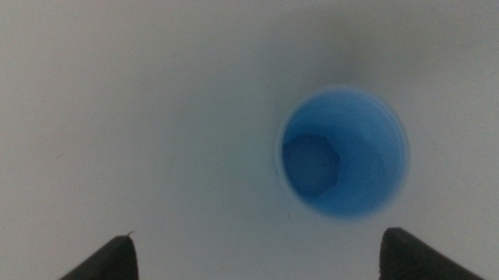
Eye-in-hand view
**Which way must you shift to be aligned with the empty cup at (344, 151): left or right?**
right

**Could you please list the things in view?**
A blue cup, two dark gripper fingertips, pale surface

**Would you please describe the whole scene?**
A blue, cup-like container with a round rim is seen from above on a plain, pale greyish surface, and it looks empty. The dark tips of a gripper's two fingers show at the lower left and lower right edges, with open space between them. The picture is slightly blurry, and the rest of the surface is bare apart from soft shadows.

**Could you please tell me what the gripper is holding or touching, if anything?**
Nothing

